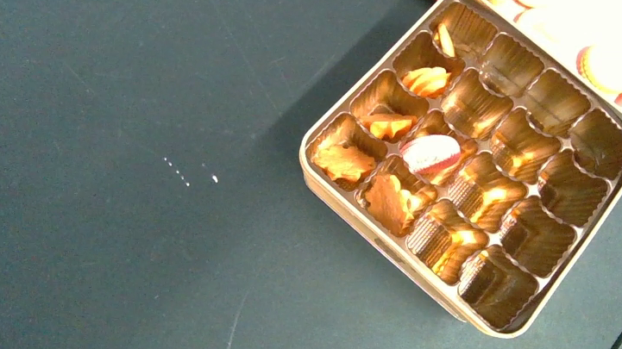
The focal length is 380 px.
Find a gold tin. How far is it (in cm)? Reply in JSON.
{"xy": [485, 246], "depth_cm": 24.2}
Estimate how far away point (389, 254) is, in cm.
25.9
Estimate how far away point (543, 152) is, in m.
0.274
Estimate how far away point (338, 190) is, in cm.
23.5
